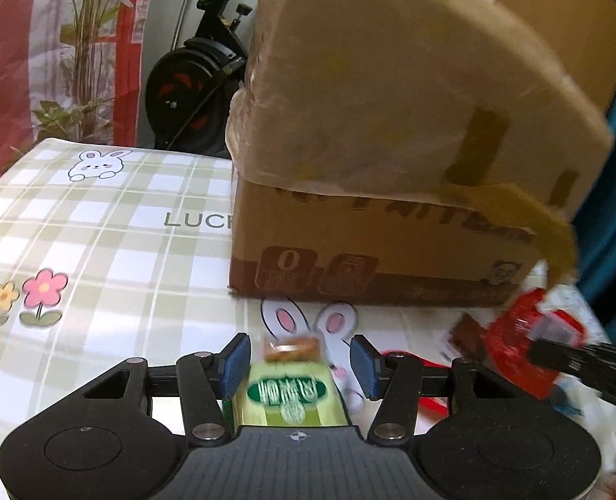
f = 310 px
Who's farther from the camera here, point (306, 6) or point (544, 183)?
point (544, 183)
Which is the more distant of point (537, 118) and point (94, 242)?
point (94, 242)
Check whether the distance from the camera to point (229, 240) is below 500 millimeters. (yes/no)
yes
